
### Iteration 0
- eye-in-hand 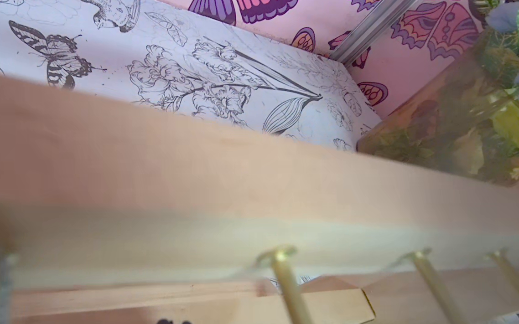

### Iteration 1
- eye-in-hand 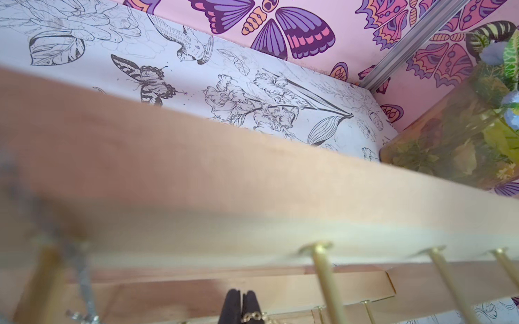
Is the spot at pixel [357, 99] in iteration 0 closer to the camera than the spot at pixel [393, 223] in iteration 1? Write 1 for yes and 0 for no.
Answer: 0
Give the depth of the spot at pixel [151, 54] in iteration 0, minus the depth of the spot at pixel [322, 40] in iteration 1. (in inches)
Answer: -8.2 inches.
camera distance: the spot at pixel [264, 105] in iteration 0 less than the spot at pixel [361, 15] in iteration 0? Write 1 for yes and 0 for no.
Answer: 1
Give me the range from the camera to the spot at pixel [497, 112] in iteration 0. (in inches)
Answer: 16.0 inches.
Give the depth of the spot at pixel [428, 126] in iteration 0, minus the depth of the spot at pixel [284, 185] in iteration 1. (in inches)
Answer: 15.8 inches.
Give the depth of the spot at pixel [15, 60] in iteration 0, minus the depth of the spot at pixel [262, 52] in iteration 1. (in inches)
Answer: -10.1 inches.
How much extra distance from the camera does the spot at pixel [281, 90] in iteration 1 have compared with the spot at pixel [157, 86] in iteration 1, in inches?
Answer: 6.0 inches.
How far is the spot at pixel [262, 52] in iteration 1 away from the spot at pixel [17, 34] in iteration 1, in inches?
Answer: 14.4 inches.
